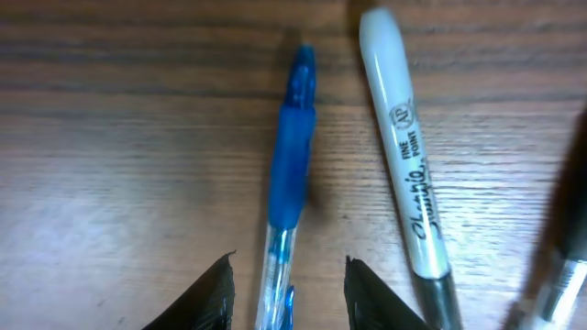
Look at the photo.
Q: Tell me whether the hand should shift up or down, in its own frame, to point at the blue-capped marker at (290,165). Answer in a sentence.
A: Move up.
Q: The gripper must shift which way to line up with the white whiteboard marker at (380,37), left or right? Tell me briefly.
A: Looks like right.
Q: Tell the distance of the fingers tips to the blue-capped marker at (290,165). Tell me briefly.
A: 1.4 inches from the fingertips.
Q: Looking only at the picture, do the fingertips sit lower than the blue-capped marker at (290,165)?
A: Yes.
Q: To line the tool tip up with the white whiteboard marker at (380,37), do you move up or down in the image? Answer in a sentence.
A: It's up.
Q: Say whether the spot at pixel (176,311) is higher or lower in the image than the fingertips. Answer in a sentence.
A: The spot at pixel (176,311) is lower in the image.
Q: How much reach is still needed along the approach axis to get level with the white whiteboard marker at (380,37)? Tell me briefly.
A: 0.5 inches ahead.
